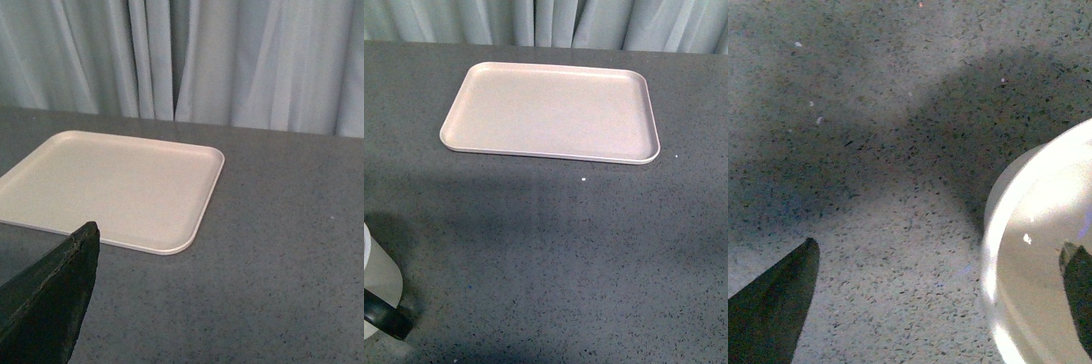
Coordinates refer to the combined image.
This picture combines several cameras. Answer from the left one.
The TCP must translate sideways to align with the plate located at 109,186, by 16.7 cm to the left.
